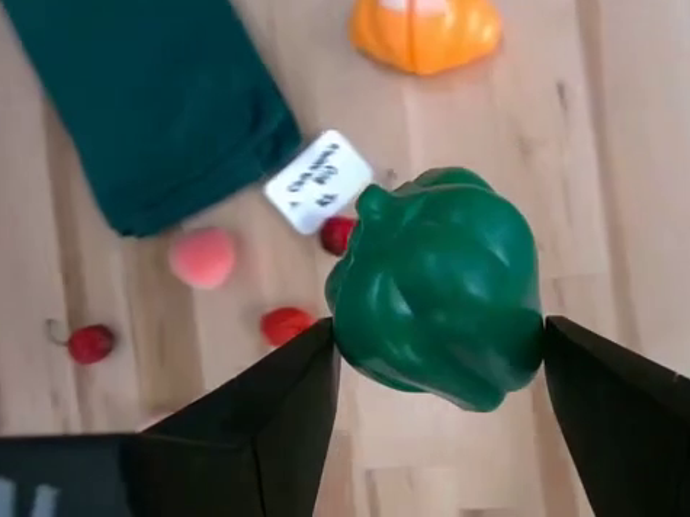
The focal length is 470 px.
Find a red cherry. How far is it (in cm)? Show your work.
Position in the image: (285, 321)
Endpoints: (264, 336), (303, 310)
Apparent size = √((303 − 264)² + (336 − 310)²) = 47 px
Real size ≈ 2.5 cm
Distance = focal length × real size ÷ apparent size = 470 × 2.5 ÷ 47 = 25.0 cm
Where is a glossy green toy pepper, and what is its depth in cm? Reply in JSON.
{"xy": [433, 278], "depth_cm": 8.8}
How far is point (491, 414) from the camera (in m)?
0.234
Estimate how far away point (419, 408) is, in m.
0.242
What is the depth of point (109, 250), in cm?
27.6
